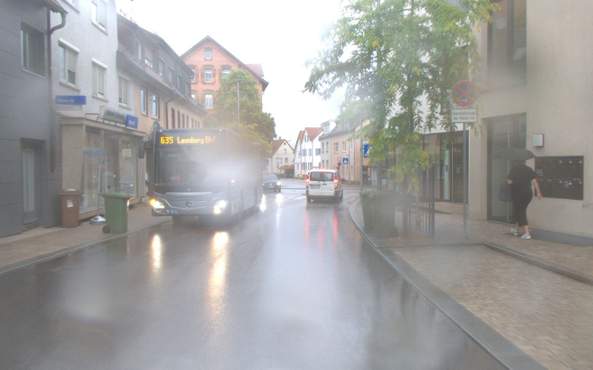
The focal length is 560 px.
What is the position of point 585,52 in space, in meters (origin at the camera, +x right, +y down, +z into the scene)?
(6.29, -2.77, 12.08)

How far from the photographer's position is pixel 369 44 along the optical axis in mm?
11764

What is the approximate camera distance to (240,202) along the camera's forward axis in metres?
19.6

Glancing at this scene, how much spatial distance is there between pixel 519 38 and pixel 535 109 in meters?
2.08

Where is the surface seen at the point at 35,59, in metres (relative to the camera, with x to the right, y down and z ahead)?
(-7.34, -3.35, 15.56)

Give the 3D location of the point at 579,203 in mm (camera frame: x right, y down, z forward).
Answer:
(6282, 386, 12332)

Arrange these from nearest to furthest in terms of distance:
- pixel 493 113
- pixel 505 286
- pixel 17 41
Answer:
1. pixel 505 286
2. pixel 17 41
3. pixel 493 113

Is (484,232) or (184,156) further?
(184,156)

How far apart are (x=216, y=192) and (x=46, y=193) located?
15.8 feet

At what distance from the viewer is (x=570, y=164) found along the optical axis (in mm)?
12488

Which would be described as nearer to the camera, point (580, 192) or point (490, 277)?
point (490, 277)

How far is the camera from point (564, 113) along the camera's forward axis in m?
12.7

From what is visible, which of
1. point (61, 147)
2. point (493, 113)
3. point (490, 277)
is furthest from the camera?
point (61, 147)

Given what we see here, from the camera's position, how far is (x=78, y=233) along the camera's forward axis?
1495cm

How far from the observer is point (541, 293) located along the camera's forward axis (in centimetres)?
719

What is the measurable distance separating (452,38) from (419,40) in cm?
69

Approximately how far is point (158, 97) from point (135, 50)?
14.9 ft

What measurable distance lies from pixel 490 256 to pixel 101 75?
16923mm

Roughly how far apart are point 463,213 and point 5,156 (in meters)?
13.2

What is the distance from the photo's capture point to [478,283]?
311 inches

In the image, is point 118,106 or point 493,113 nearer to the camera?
point 493,113

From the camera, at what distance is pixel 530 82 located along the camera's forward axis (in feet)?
45.1

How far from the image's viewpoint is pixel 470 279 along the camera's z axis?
836 centimetres
